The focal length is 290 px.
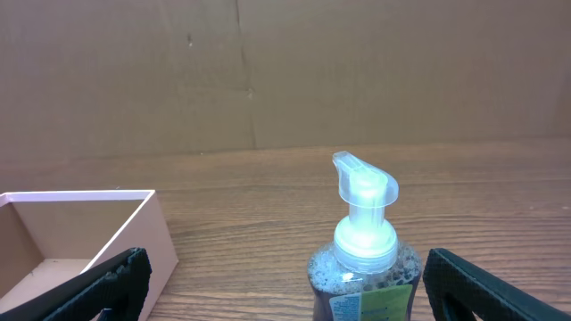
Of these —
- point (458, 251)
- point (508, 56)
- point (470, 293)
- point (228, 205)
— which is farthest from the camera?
point (508, 56)

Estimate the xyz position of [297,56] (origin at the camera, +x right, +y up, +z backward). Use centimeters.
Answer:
(2.7, 19.3, -54.2)

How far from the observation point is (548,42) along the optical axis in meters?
0.506

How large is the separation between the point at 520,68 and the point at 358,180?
0.559m

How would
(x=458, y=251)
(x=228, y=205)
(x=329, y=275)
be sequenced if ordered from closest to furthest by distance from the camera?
(x=329, y=275) → (x=458, y=251) → (x=228, y=205)

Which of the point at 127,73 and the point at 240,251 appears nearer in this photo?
the point at 240,251

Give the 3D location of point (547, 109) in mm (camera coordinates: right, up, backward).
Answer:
(514, 98, -558)

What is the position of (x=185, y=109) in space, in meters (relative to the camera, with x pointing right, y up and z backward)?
(-0.203, 0.104, -0.601)

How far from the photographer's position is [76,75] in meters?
0.581

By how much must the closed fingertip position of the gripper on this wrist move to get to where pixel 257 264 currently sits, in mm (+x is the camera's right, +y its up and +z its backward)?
(-30, -90, -248)

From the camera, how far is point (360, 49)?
1.738 ft

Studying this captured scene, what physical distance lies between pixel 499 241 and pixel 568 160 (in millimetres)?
293

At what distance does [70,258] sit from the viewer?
1.215 ft

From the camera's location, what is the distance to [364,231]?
185 millimetres

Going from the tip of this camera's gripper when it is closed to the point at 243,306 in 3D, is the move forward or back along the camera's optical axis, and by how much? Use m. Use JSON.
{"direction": "forward", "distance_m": 0.199}

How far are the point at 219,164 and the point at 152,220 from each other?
297mm

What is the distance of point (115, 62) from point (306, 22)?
37.8cm

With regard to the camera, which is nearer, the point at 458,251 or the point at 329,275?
the point at 329,275

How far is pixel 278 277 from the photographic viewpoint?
1.058 feet

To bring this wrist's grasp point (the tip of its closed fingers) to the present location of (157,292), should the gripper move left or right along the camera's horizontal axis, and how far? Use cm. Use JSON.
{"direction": "left", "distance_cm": 13.3}

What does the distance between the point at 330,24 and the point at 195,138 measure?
35.6 centimetres

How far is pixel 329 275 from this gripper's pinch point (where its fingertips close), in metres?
0.112

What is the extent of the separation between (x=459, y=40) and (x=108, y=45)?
25.70 inches

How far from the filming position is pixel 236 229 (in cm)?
40.3

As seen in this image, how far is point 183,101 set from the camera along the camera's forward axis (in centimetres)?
59.3

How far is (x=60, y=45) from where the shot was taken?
0.555 m

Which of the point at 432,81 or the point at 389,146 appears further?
the point at 389,146
